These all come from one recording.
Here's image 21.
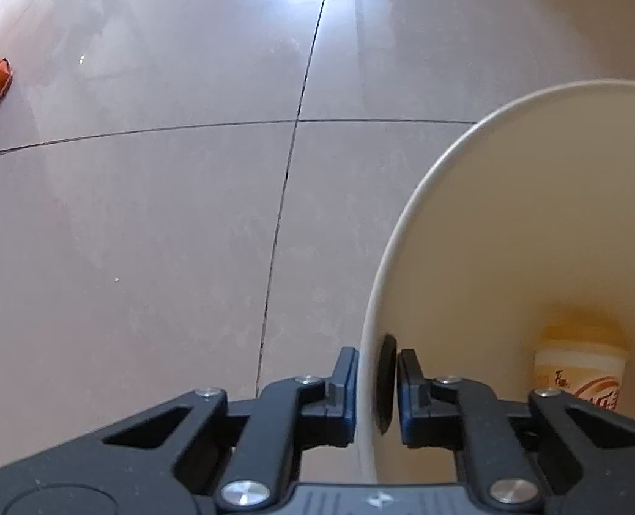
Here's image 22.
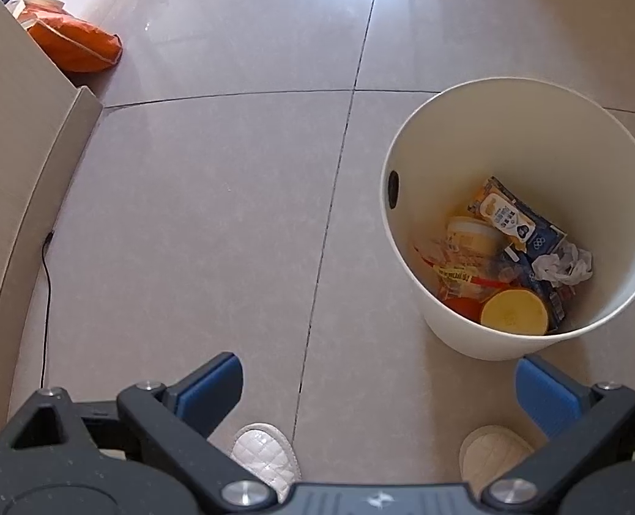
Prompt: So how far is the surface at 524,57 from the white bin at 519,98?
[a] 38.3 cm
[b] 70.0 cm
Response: [a] 38.3 cm

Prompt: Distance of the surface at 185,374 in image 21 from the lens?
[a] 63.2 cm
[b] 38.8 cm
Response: [b] 38.8 cm

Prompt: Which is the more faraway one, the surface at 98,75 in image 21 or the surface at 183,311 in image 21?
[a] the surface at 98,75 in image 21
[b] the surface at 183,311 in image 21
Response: [a] the surface at 98,75 in image 21

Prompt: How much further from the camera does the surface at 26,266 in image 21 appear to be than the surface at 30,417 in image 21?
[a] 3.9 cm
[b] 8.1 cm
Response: [b] 8.1 cm

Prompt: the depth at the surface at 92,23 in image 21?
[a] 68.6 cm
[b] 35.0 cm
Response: [a] 68.6 cm

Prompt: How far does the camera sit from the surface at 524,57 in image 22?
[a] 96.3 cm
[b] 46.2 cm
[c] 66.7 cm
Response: [c] 66.7 cm

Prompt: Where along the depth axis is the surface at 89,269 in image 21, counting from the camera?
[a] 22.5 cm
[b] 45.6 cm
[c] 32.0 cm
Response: [b] 45.6 cm

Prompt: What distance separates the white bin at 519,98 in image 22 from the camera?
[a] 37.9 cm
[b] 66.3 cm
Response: [a] 37.9 cm

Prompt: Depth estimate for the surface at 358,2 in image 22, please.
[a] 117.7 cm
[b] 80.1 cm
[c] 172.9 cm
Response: [b] 80.1 cm

